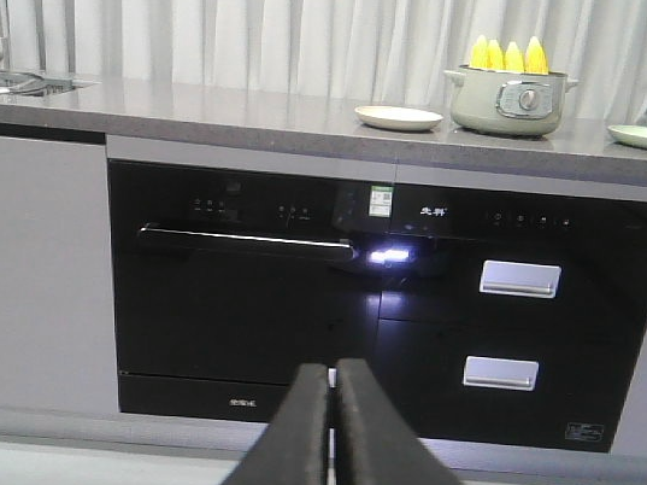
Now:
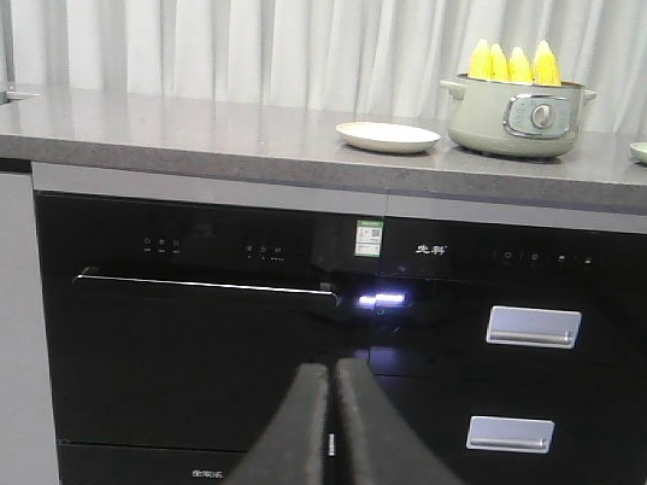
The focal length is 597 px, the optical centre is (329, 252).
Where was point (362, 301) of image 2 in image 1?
[373, 255]
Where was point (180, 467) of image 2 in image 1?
[219, 397]
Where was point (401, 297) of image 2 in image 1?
[407, 252]
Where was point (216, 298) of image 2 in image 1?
[253, 249]
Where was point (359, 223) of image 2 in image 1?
[373, 188]
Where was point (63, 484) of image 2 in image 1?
[121, 410]
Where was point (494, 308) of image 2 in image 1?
[486, 262]
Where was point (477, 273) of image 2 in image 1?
[472, 232]
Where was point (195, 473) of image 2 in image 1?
[232, 402]
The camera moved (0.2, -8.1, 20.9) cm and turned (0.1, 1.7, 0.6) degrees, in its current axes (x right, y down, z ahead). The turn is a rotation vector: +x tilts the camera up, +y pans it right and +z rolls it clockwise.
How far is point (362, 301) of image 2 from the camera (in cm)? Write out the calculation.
In image 1: (373, 255)
Lens distortion: small
Without the rotation = (373, 255) rotated by (-0.1, -1.7, -0.6) degrees = (355, 256)
Shift in y = 256 - 301 = -45 px
Pixels from centre = 256 - 252 = 4 px
Depth = (focal length × move down - pixels from centre × move ahead) / shift = (597 × (-8.1) - 4 × 20.9) / (-45) = (-4835.7 - 83.6) / (-45) = -4919.3 / (-45) = 109.3 cm
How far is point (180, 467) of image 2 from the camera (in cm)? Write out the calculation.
In image 1: (219, 397)
Lens distortion: small
Without the rotation = (219, 397) rotated by (-0.1, -1.7, -0.6) degrees = (202, 400)
Shift in y = 400 - 467 = -67 px
Pixels from centre = 400 - 252 = 148 px
Depth = (focal length × move down - pixels from centre × move ahead) / shift = (597 × (-8.1) - 148 × 20.9) / (-67) = (-4835.7 - 3093.2) / (-67) = -7928.9 / (-67) = 118.3 cm
